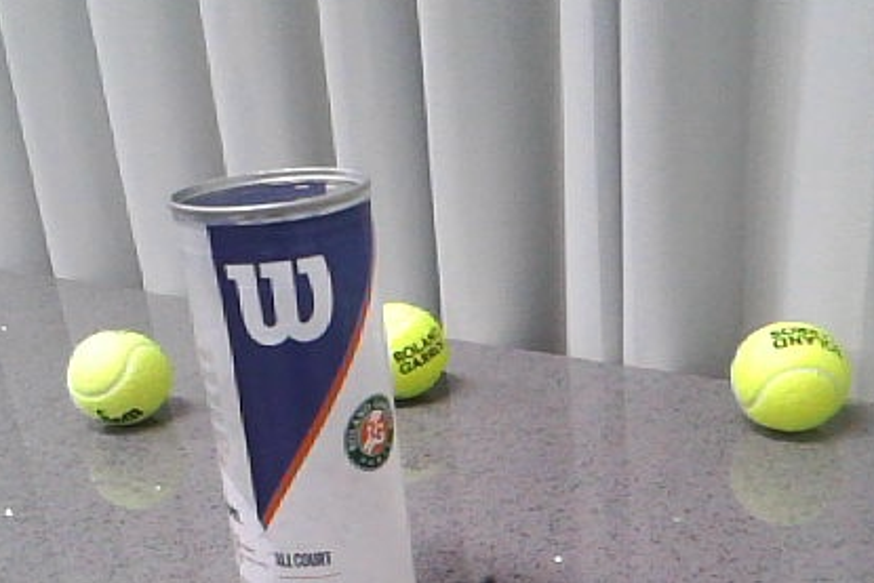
- To keep the ball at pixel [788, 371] in view, which half of the photo should you cover, the left or right?
- left
- If the ball were knocked straight sideways toward the closer of the photo's left and right edges, which edge would it head for, right or left?
- right
